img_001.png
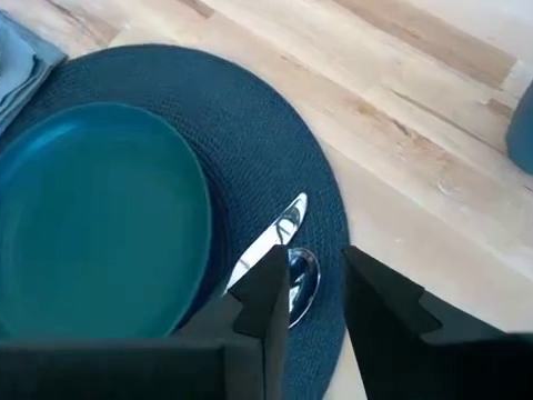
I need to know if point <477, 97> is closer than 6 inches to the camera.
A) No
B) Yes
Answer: A
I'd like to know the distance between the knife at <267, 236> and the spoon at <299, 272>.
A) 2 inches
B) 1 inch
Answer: A
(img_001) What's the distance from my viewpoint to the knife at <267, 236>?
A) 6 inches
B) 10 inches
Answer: B
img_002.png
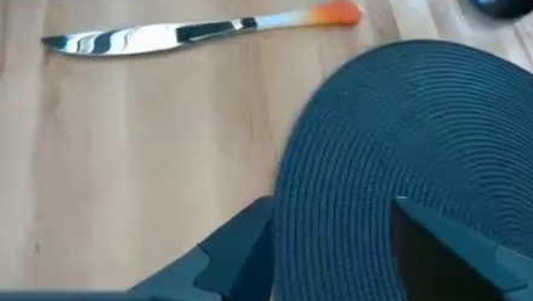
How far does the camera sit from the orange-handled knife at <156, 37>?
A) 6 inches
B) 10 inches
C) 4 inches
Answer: B
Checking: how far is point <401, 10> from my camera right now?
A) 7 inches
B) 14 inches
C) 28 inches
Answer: B
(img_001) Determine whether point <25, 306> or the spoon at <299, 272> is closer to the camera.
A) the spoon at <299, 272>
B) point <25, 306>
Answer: A
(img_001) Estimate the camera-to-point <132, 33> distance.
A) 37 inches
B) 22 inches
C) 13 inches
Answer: C
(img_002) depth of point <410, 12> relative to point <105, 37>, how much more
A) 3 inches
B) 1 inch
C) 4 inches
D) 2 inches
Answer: C
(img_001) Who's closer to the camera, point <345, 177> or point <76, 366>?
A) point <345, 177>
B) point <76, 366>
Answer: B
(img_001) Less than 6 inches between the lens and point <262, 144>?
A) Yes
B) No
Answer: B
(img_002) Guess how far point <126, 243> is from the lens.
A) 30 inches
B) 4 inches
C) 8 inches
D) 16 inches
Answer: C
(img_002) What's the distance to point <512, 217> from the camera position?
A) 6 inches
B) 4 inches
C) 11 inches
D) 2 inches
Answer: C
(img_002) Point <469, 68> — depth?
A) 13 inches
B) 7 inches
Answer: A
